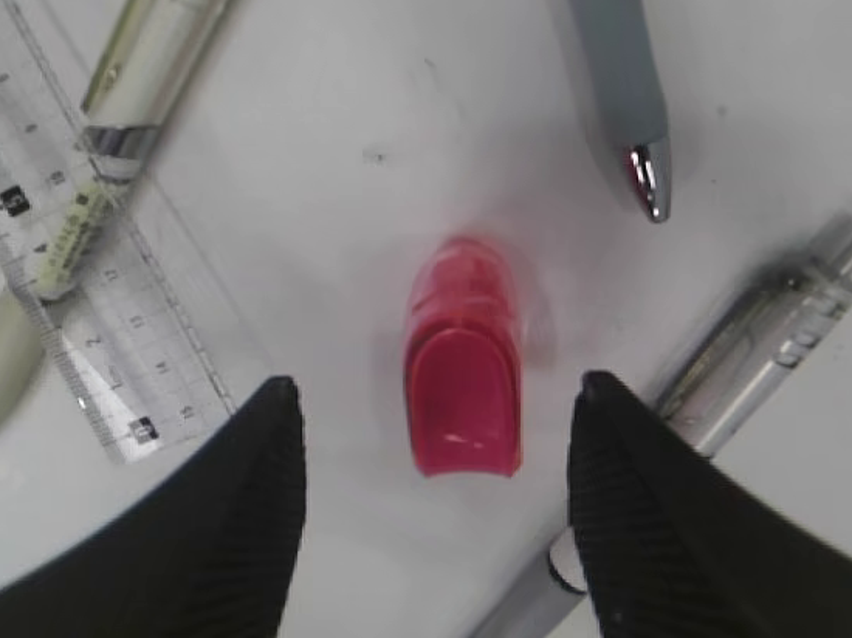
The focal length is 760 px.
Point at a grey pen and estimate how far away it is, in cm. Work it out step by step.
Location: (615, 34)
Edges: (587, 66), (652, 51)
Apparent size = sqrt((652 - 587)^2 + (66 - 51)^2) = 67 px
True size: about 1.1 cm
Distance = focal length * true size / apparent size = 760 * 1.1 / 67 = 12.5 cm
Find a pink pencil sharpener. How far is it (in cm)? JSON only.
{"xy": [467, 361], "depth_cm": 12.0}
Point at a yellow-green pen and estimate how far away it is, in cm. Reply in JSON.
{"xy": [160, 34], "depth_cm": 13.4}
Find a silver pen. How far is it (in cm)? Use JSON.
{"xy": [762, 330], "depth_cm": 14.4}
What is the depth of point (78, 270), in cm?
14.9
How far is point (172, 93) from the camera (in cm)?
14.1
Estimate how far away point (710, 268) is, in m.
0.149
